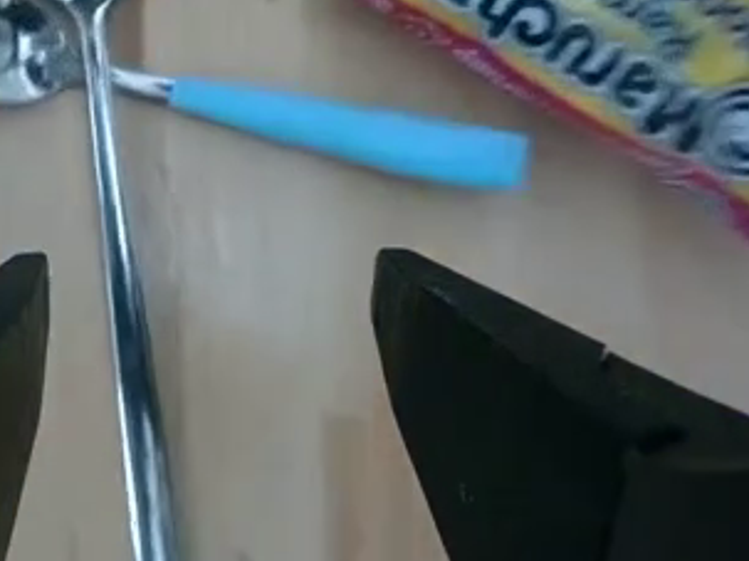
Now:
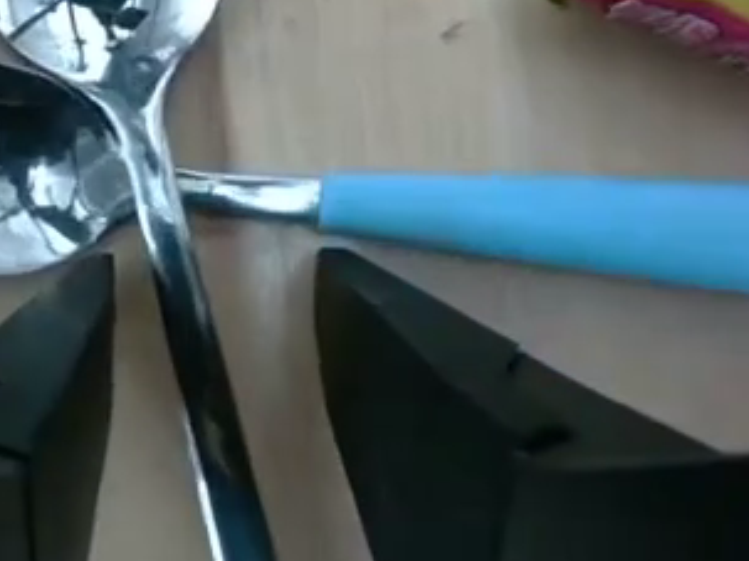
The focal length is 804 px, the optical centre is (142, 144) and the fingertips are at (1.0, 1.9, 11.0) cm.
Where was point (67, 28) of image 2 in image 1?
out of view
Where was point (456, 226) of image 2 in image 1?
[241, 113]
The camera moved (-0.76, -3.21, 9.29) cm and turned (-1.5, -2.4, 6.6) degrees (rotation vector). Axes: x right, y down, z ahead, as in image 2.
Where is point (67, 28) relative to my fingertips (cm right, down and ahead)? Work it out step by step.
Same point in image 1: out of view, so can't triangulate
Estimated depth ≈ 10.8 cm
Right of the camera = (x - centre x) × depth / focal length = (67 - 142) × 10.8 / 804 = -1.0 cm
Down from the camera = (y - centre y) × depth / focal length = (28 - 144) × 10.8 / 804 = -1.6 cm
From the fingertips = (right, down, depth) - fingertips = (-1.0, -1.6, 10.8) - (1.0, 1.9, 11.0) = (-2.0, -3.5, -0.2) cm
If I closed now, would that point be between the fingertips? no
